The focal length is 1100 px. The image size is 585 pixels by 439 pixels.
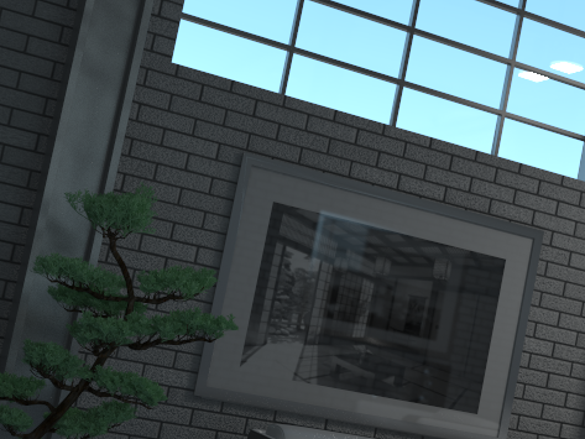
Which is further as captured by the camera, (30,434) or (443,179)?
(443,179)

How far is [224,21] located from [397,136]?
2.94 feet

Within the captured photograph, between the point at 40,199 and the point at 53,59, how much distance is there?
2.00ft

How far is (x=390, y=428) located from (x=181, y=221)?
1282mm

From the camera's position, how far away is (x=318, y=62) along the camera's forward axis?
4.88m

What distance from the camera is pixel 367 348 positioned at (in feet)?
15.4

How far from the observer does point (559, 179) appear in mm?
5089

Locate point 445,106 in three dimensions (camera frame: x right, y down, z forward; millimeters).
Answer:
(714, -523, 5108)

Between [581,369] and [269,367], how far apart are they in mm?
1570

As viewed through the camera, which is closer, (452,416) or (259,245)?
(259,245)

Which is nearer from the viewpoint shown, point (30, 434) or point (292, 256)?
point (30, 434)

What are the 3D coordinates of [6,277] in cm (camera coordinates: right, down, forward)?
(-108, 22, 418)

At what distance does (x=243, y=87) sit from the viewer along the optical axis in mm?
4541

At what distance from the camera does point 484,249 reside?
4915 mm

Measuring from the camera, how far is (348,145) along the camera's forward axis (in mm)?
4706

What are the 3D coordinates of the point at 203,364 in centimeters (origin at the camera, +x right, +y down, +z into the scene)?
(-36, 59, 442)

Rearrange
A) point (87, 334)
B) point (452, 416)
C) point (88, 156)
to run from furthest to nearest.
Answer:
1. point (452, 416)
2. point (88, 156)
3. point (87, 334)

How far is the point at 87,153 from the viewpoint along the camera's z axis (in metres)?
4.09

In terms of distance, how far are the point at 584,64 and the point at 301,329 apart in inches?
79.8

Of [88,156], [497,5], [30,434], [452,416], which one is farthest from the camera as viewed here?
[497,5]

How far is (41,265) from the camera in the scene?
9.88ft

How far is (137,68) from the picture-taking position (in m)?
4.08

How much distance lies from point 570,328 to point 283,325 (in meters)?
1.44
